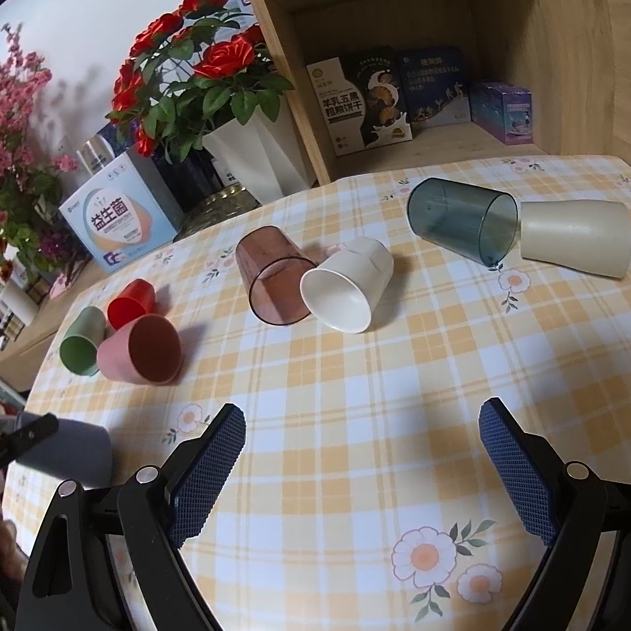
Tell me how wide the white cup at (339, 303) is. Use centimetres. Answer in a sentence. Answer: It measures about 5.5 cm.
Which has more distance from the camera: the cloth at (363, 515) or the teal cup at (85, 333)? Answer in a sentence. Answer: My answer is the teal cup.
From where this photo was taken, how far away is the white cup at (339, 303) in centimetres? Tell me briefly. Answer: Approximately 27.7 cm.
